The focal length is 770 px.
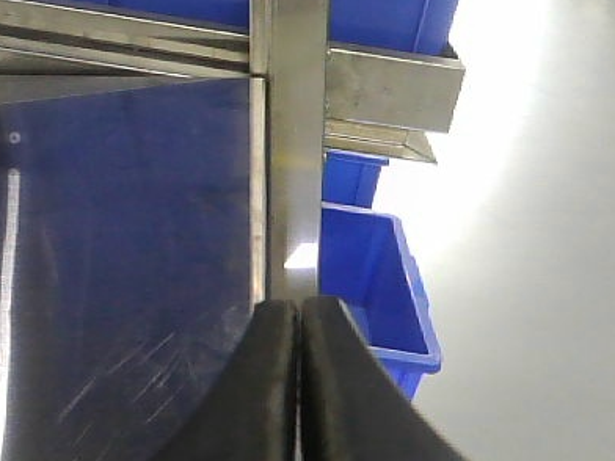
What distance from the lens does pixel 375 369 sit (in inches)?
3.80

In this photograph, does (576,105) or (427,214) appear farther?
(576,105)

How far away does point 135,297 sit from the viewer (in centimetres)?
38.3

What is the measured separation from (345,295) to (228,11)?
27.34 inches

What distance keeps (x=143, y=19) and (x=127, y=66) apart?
0.04 m

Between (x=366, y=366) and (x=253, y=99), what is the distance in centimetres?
52.3

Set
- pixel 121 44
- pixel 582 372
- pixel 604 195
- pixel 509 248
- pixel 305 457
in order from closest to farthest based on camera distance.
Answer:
pixel 305 457, pixel 121 44, pixel 582 372, pixel 509 248, pixel 604 195

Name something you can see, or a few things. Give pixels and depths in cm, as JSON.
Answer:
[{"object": "small bin", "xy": [385, 279], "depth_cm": 122.9}, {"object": "gray floor", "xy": [611, 279], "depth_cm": 176.6}]

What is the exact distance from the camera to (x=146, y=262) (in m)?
0.41

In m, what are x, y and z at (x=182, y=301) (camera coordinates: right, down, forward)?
(-0.061, 0.035, 0.382)

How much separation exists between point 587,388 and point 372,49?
39.39 inches

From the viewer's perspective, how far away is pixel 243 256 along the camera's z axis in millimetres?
417

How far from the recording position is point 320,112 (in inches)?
25.96

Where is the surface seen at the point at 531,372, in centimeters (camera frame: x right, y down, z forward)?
(42.1, 26.6, 150.4)

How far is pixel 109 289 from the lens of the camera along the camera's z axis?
0.39 metres

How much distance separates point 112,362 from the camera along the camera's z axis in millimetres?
343

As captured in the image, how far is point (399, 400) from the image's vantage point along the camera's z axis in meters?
0.09

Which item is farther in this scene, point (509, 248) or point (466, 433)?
point (509, 248)
